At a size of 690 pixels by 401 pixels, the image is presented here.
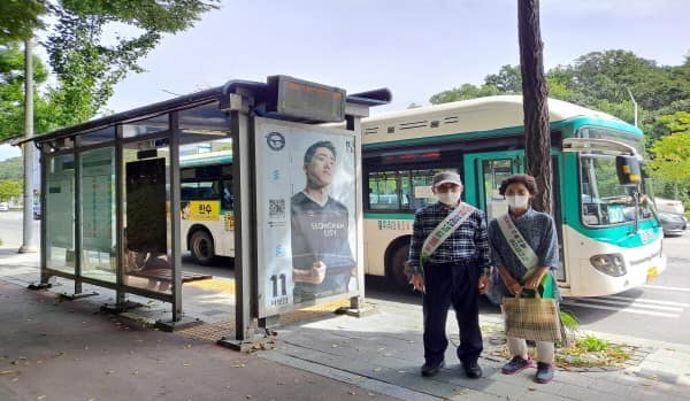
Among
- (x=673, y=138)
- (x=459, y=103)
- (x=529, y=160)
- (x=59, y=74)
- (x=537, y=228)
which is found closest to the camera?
(x=537, y=228)

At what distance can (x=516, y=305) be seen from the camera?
431 cm

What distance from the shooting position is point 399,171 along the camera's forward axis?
8.33m

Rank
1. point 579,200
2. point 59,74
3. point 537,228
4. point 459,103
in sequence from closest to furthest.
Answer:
point 537,228 < point 579,200 < point 459,103 < point 59,74

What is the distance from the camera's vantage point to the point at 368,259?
8688 millimetres

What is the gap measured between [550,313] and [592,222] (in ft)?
9.13

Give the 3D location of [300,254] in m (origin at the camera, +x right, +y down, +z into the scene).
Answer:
(-0.51, 0.62, 6.02)

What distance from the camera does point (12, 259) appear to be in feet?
46.4

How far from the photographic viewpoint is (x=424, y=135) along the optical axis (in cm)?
806

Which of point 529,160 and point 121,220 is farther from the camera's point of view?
point 121,220

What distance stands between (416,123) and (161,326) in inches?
184

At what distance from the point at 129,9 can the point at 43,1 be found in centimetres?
262

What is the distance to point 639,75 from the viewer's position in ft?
157

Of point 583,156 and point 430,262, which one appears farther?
point 583,156

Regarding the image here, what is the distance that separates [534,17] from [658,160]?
22137mm

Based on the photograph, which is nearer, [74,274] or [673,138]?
[74,274]

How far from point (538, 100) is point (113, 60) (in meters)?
14.6

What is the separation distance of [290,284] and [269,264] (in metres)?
0.39

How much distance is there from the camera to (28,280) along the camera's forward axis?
10250 millimetres

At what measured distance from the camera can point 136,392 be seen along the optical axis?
4.24 m

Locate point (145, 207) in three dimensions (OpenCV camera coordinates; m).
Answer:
(-2.65, 0.09, 7.00)

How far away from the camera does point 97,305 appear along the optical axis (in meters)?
7.89

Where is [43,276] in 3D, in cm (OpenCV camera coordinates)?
(-532, 134, 930)
